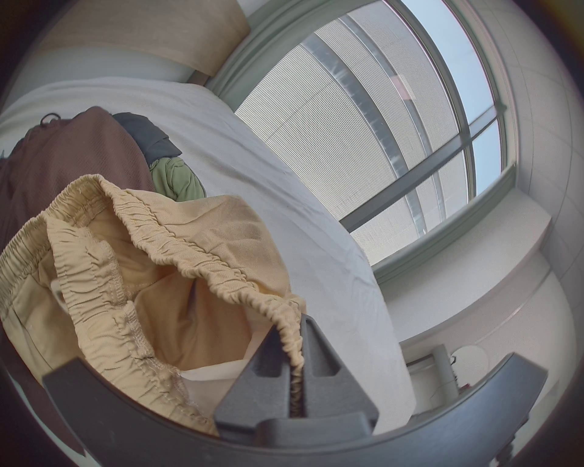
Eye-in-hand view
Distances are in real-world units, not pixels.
how far away is pixel column 270, row 146 from pixel column 410, row 324
Answer:
Around 230.6 cm, point to point.
whether pixel column 270, row 146 is farther from the viewer than pixel column 357, row 340
Reply YES or NO.
Answer:
YES
At what distance from the camera does pixel column 318, row 144 appear?
Answer:
Estimated at 108.4 cm.
What's the spatial distance between pixel column 318, row 144 and pixel column 357, row 340?
Answer:
They're about 121.8 cm apart.
Is the gap between the camera and pixel column 307, row 146 smaller than 180 cm? Reply YES or NO.
Answer:
YES
